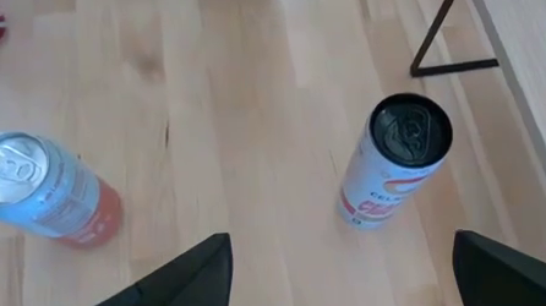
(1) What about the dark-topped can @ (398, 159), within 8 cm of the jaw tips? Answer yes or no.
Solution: no
